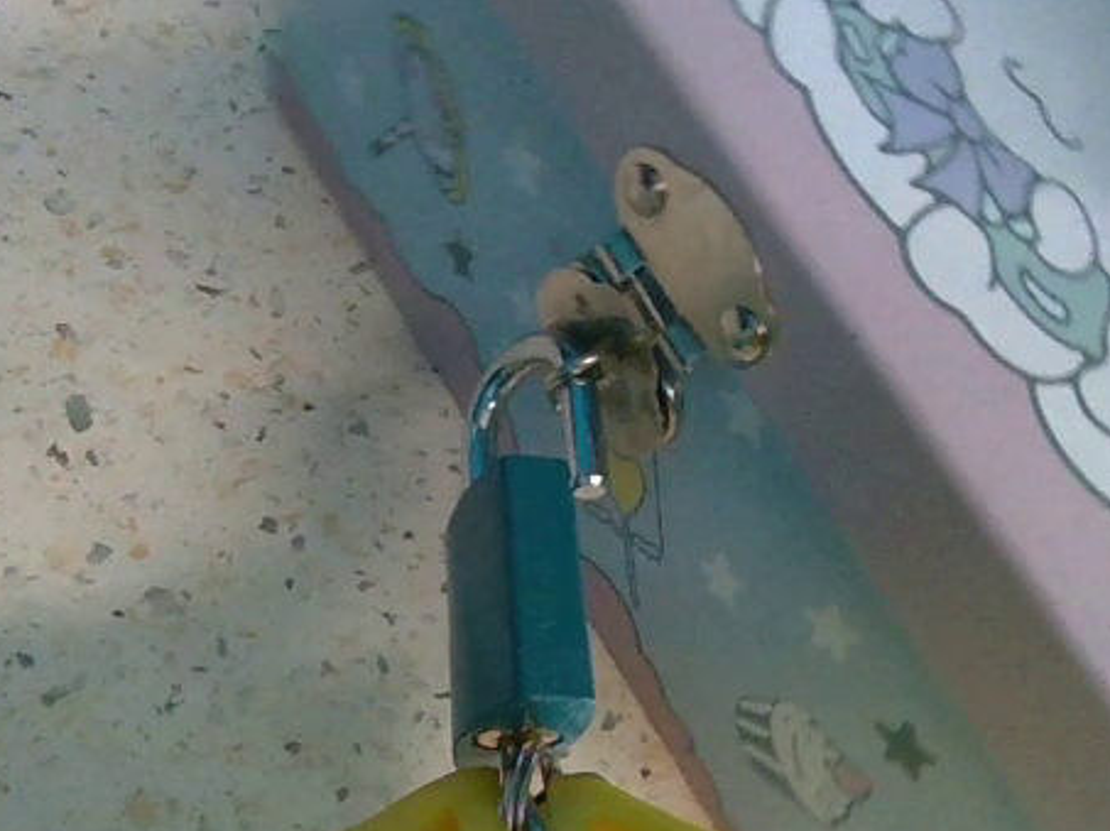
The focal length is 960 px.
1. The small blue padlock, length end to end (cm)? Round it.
I'd guess 4 cm.
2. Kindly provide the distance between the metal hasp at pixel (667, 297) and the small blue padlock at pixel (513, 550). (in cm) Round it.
3 cm
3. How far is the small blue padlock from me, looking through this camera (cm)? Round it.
Approximately 9 cm.
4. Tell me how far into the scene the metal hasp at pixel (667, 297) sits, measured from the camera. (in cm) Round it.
The metal hasp at pixel (667, 297) sits about 9 cm away.
